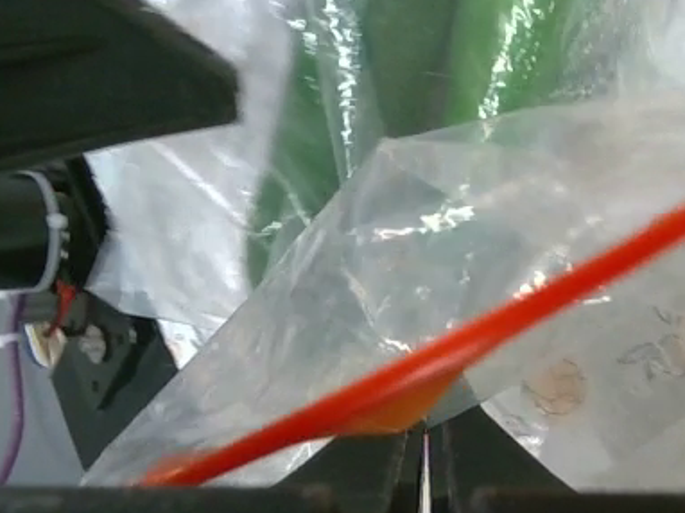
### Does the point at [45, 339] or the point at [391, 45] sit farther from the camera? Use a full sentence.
Between the point at [45, 339] and the point at [391, 45], the one lying at greater depth is the point at [45, 339].

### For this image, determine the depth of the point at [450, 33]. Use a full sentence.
Seen from the camera, the point at [450, 33] lies at a depth of 19.7 cm.

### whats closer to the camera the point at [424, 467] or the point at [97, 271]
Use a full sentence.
When the point at [424, 467] and the point at [97, 271] are compared by distance to the camera, the closer is the point at [424, 467].

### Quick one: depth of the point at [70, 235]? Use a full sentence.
The range from the camera to the point at [70, 235] is 39.0 cm.

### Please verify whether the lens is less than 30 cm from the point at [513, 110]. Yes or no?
Yes

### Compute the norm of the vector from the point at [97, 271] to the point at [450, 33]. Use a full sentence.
Taking depth into account, the point at [97, 271] and the point at [450, 33] are 25.3 cm apart.

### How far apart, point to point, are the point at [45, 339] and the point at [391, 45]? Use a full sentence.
Going straight from the point at [45, 339] to the point at [391, 45] covers 31.6 cm.

